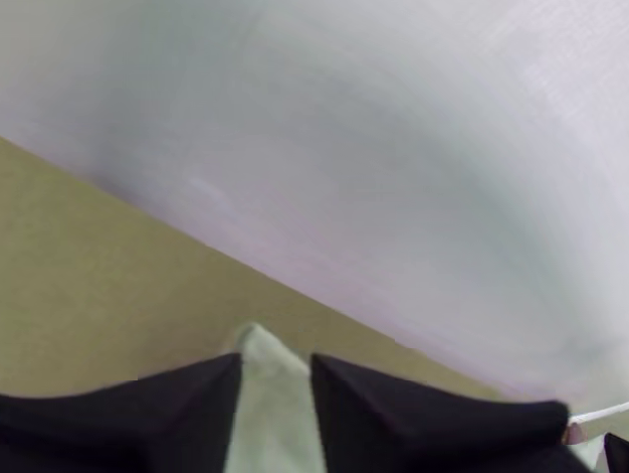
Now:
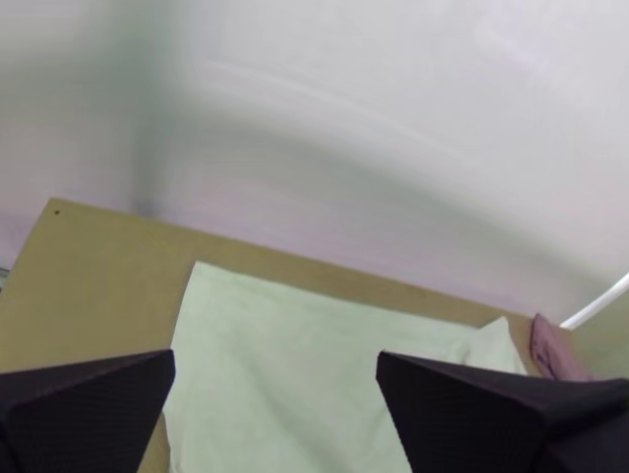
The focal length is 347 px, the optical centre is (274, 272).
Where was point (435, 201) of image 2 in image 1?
[565, 286]
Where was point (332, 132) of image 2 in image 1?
[513, 136]
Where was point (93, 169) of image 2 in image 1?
[38, 74]
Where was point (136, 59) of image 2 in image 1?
out of view
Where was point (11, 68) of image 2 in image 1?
out of view
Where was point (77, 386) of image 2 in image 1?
on the gripper
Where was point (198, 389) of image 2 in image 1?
out of view
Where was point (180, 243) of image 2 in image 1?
[154, 261]
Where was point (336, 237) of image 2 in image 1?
[416, 292]
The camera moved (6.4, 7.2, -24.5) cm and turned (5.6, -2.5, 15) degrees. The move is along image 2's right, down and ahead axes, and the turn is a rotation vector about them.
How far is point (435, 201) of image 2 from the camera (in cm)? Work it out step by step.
Match in image 1: (565, 286)
Lens distortion: too large to triangulate
Depth by eye: about 51.2 cm
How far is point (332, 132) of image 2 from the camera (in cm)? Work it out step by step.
Match in image 1: (513, 136)
Lens distortion: too large to triangulate
Depth by eye: about 42.5 cm
